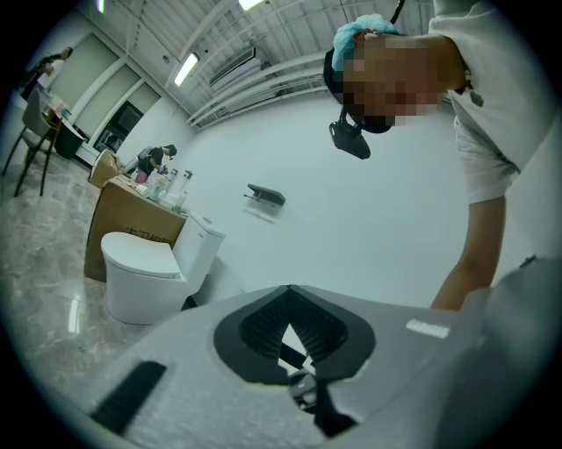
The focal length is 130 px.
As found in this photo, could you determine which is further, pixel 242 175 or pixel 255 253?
pixel 242 175

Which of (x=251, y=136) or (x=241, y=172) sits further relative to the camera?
(x=251, y=136)

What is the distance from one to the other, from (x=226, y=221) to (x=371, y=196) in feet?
3.398

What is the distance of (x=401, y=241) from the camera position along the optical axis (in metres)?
0.499

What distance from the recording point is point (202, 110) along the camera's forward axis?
238.0 centimetres

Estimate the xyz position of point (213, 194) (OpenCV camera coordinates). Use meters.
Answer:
(-0.755, -0.270, 1.283)

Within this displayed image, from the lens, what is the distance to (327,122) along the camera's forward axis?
1025mm

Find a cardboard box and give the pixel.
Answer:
[123, 218]

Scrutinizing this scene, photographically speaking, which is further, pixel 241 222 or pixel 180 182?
pixel 180 182

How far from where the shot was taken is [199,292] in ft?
2.846

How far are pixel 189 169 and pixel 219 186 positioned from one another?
148.4cm

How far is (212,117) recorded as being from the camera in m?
2.703

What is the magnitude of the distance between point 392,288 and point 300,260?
45.3 centimetres

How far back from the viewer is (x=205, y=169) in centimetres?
166.3

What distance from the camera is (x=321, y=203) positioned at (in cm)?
74.8

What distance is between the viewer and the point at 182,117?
9.226ft

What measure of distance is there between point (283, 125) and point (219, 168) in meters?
0.894

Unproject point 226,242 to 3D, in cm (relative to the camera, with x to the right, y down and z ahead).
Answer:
(-44.7, 17.0, 93.9)
